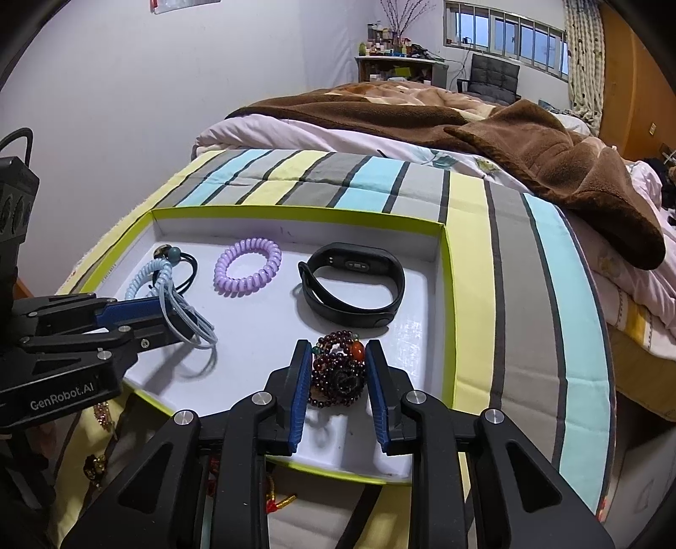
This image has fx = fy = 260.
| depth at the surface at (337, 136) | 460 mm |
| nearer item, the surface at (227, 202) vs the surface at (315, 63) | the surface at (227, 202) |
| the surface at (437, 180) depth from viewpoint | 260 mm |
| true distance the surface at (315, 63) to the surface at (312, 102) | 1343 mm |
